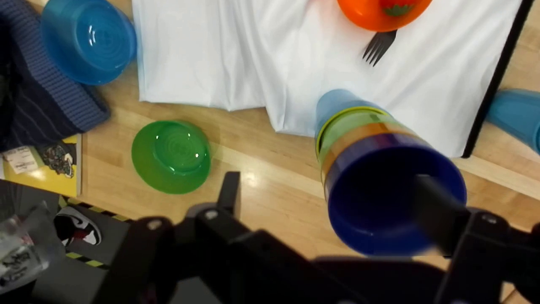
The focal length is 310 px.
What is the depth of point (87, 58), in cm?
45.4
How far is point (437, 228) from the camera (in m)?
0.135
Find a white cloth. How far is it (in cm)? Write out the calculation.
Location: (237, 54)
Endpoints: (139, 78), (491, 78)
Size in pixels = 491 - 139 = 352 px
Actual size: about 48.9 cm
Distance from the camera = focal length * actual size / size in pixels = 310 * 48.9 / 352 = 43.1 cm
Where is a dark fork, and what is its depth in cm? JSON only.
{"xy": [383, 39], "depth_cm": 41.1}
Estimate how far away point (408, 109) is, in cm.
44.3
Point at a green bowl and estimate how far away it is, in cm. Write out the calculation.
Location: (171, 157)
Endpoints: (132, 157), (210, 157)
Size in pixels = 210 - 132 = 78 px
Actual size: about 11.6 cm
Distance from the camera = focal length * actual size / size in pixels = 310 * 11.6 / 78 = 46.1 cm
